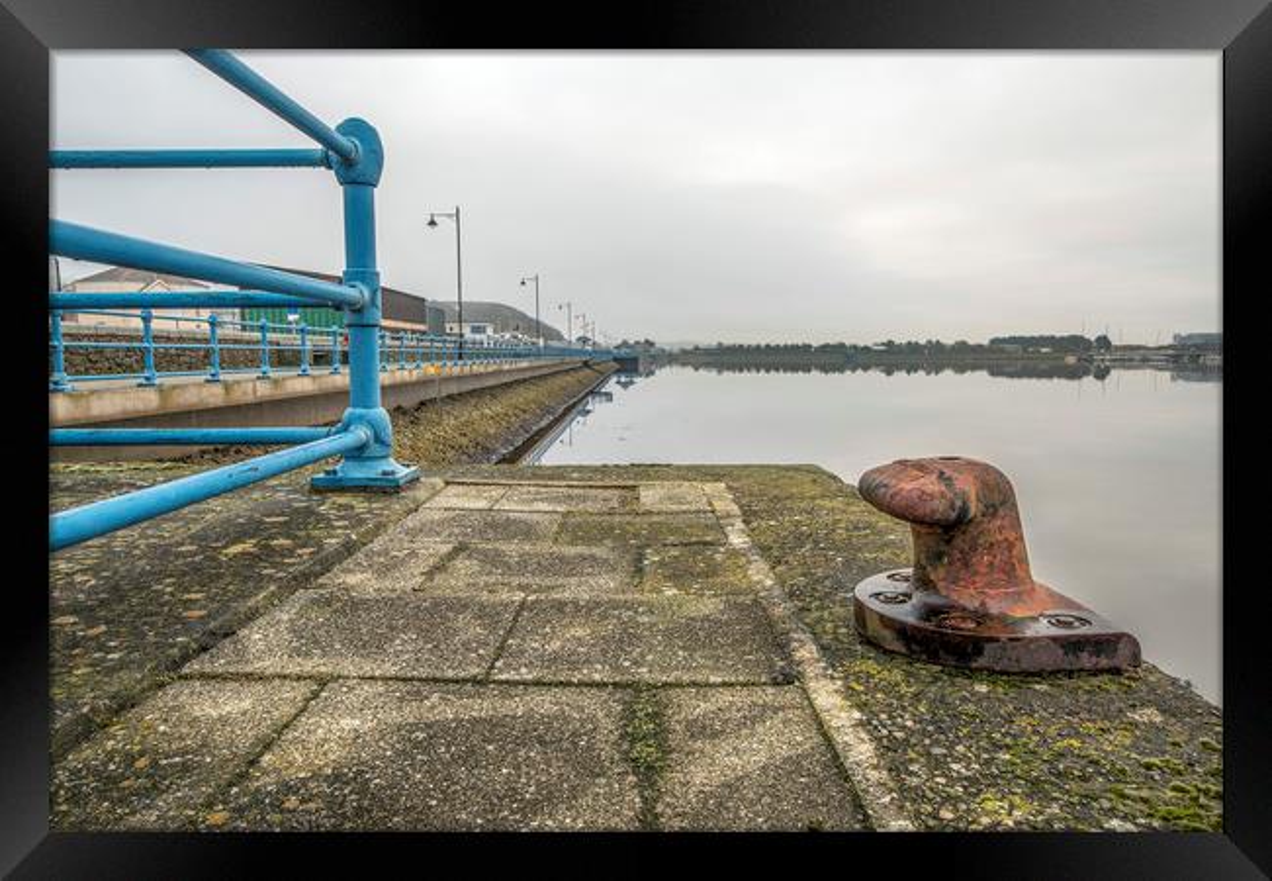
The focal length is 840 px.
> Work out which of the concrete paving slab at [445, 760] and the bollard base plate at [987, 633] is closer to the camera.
The concrete paving slab.
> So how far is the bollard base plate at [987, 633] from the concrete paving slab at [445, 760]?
849 millimetres.
